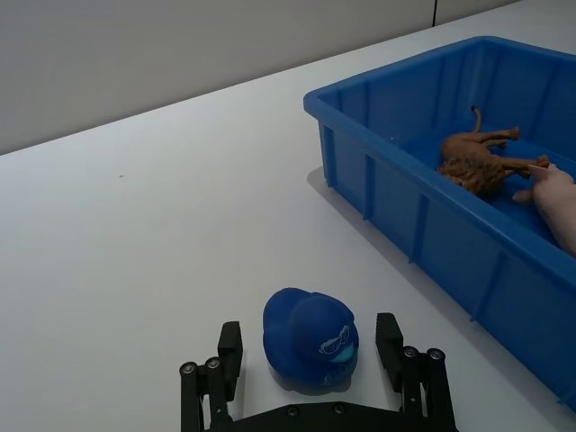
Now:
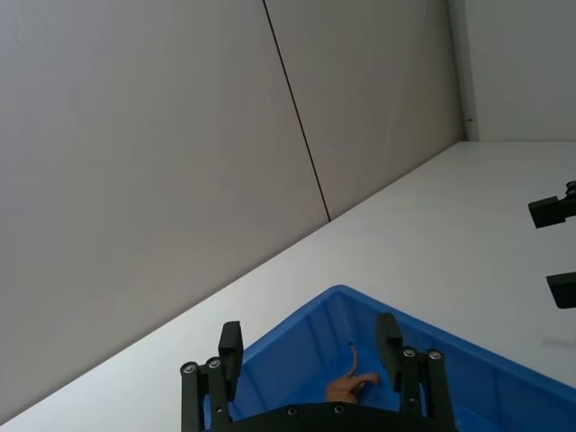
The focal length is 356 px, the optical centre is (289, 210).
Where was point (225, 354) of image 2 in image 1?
on the gripper
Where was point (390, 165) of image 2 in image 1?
out of view
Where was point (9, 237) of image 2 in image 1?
out of view
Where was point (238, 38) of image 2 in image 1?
out of view
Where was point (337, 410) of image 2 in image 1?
on the gripper
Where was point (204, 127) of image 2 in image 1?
out of view
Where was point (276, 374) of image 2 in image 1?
[390, 111]
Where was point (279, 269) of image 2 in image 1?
[372, 54]
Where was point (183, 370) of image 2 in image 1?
on the gripper
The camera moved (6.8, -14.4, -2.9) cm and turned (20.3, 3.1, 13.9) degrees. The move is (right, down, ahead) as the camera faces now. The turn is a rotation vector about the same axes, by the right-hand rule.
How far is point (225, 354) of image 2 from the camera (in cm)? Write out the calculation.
In image 1: it moves with the camera, so can't triangulate
Estimated depth ≈ 16.6 cm
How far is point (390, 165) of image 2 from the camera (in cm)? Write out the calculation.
In image 1: out of view, so can't triangulate
Estimated depth ≈ 74.2 cm
